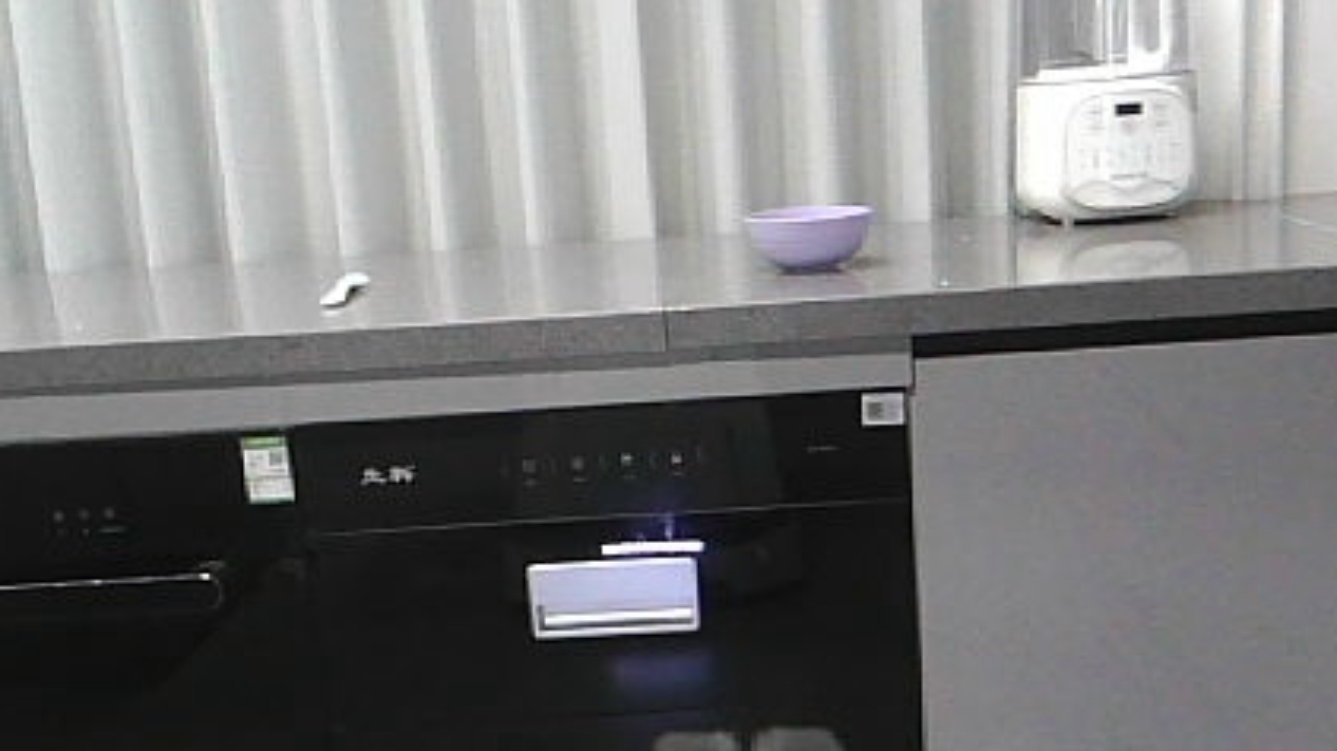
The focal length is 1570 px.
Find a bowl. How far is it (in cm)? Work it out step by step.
Position in the image: (806, 232)
Opposite edges: (749, 240), (866, 240)
Apparent size = 866 − 749 = 117 px
Actual size ≈ 11.8 cm
Depth = focal length × actual size / apparent size = 1570 × 11.8 / 117 = 158.3 cm
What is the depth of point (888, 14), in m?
1.98
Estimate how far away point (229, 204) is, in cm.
204.8
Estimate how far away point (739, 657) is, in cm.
152.3
